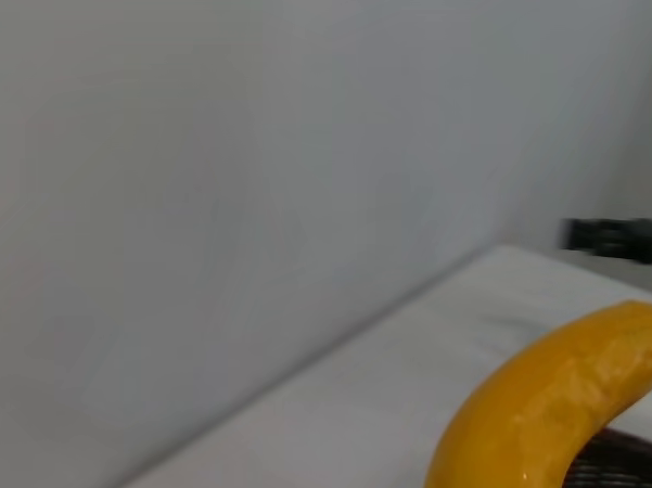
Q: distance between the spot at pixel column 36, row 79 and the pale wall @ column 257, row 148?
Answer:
0.164 m
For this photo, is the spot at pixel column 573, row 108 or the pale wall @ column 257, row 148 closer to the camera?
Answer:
the pale wall @ column 257, row 148
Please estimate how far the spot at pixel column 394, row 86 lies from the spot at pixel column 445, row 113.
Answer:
0.100 m
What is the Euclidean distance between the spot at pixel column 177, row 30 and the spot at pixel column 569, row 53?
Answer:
0.571 m
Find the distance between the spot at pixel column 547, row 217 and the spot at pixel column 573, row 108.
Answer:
0.167 m
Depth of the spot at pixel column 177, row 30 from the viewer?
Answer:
0.373 m
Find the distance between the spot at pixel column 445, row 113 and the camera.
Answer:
0.634 m
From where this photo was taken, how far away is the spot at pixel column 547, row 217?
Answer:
0.970 m
